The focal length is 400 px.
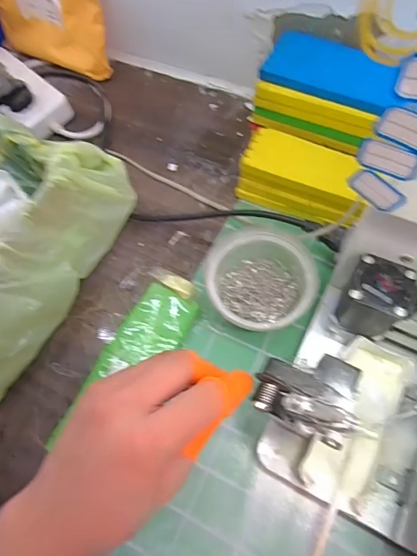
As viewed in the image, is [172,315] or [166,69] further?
[166,69]

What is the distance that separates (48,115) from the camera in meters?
0.493

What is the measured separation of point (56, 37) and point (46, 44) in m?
0.028

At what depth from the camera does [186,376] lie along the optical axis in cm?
23.7

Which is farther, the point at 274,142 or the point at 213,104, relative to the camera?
the point at 213,104

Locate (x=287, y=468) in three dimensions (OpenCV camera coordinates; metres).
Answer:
(0.063, 0.152, 0.321)

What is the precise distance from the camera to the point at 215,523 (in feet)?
1.069

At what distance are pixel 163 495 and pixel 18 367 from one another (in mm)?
207

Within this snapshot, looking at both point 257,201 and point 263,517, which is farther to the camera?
point 257,201

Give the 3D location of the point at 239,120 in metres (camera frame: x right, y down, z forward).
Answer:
(0.039, -0.202, 0.509)

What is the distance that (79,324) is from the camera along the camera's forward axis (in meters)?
0.398

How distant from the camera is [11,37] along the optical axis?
56.0 centimetres

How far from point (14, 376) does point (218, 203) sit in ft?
0.906

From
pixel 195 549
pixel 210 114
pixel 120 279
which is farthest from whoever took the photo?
pixel 210 114

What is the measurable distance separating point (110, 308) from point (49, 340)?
6.6 centimetres

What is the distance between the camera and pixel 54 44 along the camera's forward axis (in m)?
0.537

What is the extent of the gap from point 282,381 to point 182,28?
1.548 ft

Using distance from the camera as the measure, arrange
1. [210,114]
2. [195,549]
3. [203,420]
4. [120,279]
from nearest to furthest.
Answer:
[203,420] < [195,549] < [120,279] < [210,114]

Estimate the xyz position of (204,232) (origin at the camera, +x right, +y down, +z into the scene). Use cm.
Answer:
(-0.5, -5.1, 44.3)

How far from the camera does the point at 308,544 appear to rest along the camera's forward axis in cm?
31.6

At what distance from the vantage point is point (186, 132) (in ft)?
1.653

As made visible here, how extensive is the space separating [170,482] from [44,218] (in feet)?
0.797

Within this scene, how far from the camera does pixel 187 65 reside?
537 millimetres
